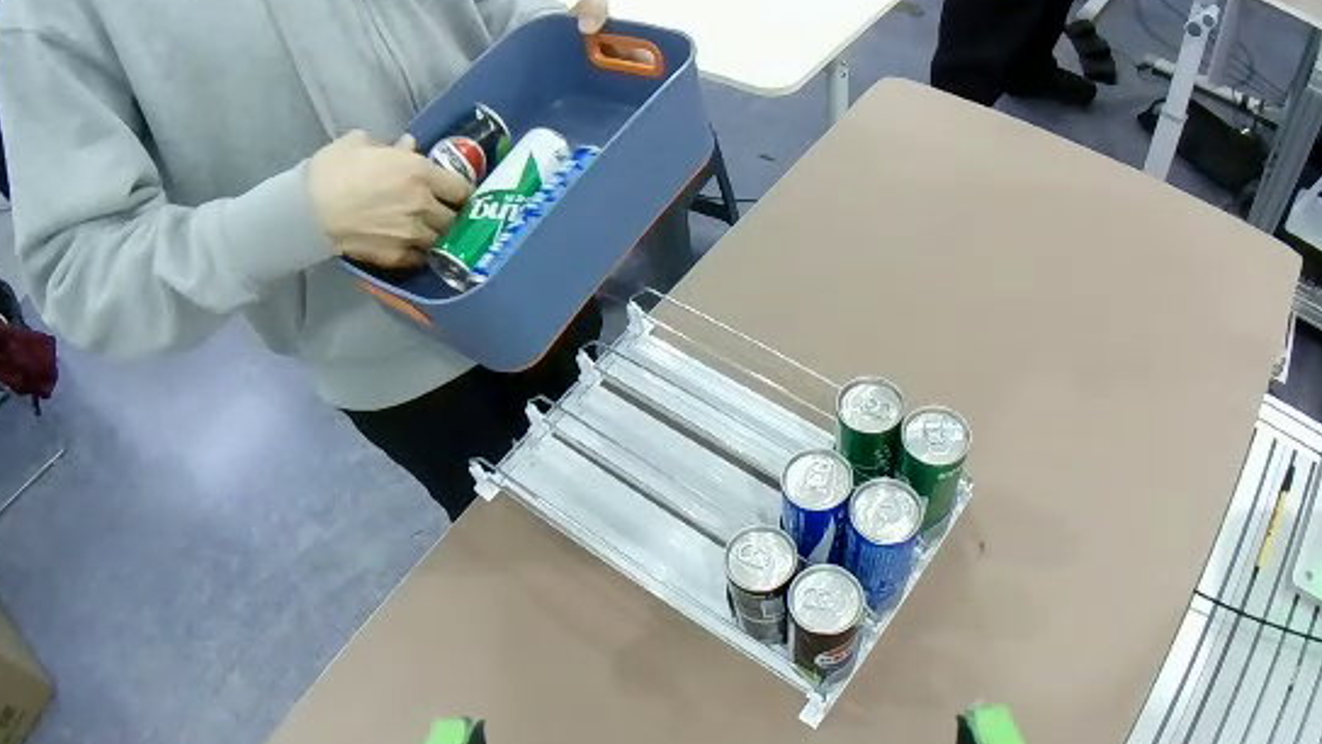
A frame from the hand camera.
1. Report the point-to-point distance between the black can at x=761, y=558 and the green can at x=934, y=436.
155 millimetres
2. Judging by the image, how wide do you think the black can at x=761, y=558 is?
42 millimetres
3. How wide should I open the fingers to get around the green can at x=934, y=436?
45 millimetres
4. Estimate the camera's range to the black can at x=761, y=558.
605 millimetres
